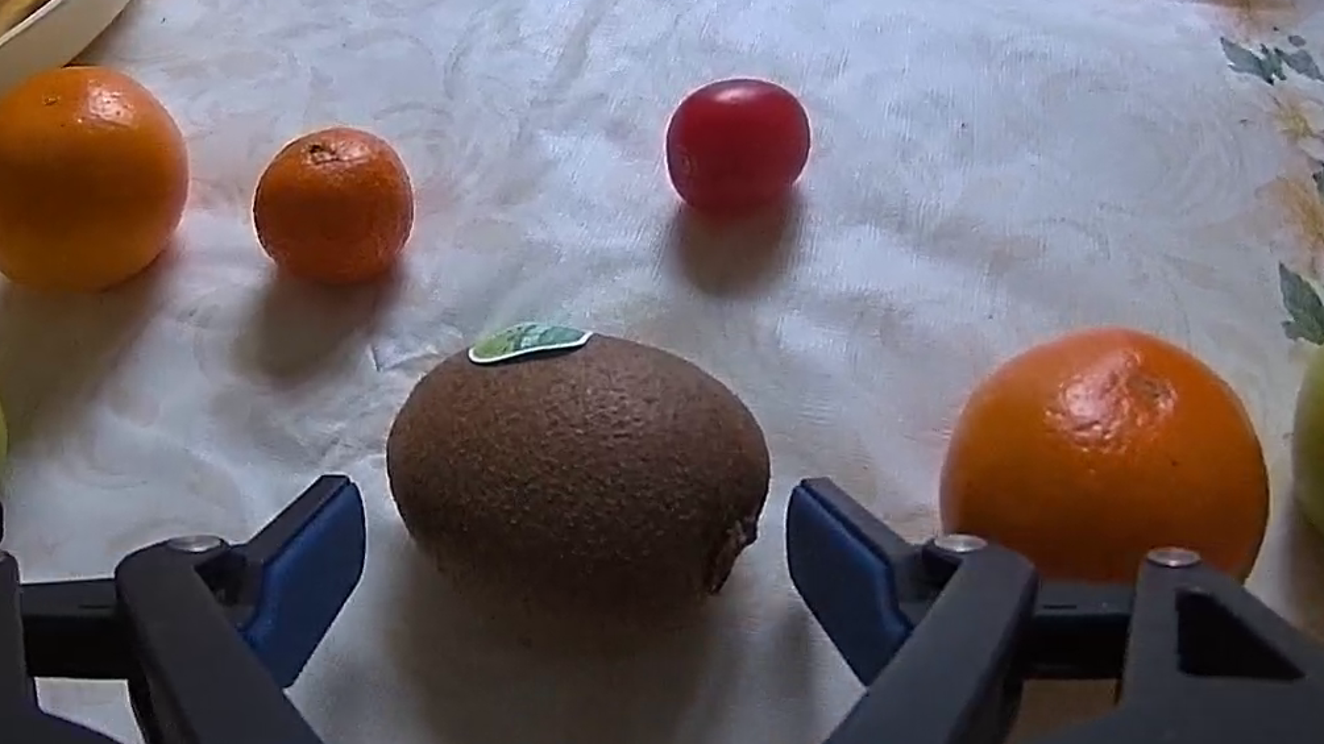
Looking at the picture, what's the actual width of the small red tomato at pixel (742, 133), in cm?

3.1

Test: the kiwi width greater than 3.4 cm?

Yes

Depth comparison between the small red tomato at pixel (742, 133) and the orange at pixel (1100, 449): which is farther?

small red tomato

